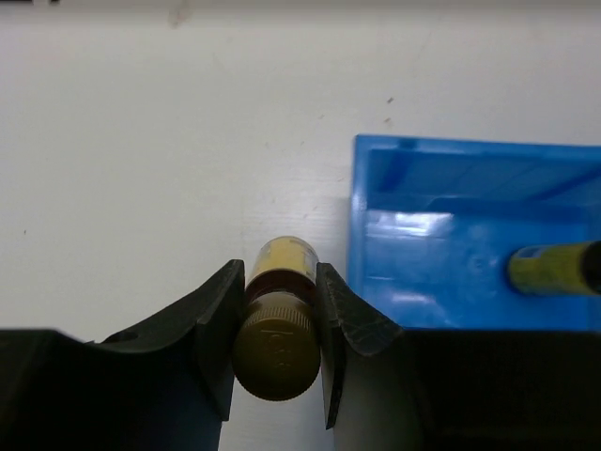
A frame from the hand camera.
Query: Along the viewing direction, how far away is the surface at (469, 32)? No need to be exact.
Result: 37 centimeters
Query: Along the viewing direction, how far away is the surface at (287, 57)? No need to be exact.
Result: 39 centimeters
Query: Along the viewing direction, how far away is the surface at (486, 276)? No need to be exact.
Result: 34 centimeters
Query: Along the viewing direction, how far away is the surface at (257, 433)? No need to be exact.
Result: 34 centimeters
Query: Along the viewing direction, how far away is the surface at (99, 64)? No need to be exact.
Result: 42 centimeters
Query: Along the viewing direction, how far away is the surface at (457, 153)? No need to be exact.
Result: 25 centimeters
